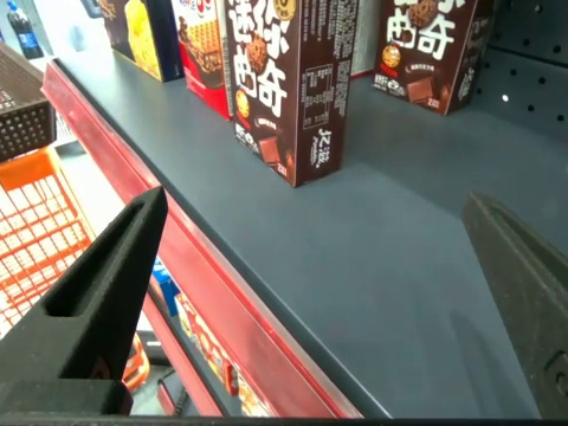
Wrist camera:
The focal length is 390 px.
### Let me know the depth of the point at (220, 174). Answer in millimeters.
roughly 296 mm

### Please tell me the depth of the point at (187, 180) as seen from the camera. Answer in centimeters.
roughly 29.2 cm

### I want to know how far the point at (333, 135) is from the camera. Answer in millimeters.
roughly 267 mm

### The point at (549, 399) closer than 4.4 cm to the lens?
no

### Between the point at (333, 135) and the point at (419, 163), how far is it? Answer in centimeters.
roughly 7.8 cm

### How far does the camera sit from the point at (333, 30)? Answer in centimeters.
roughly 21.8 cm

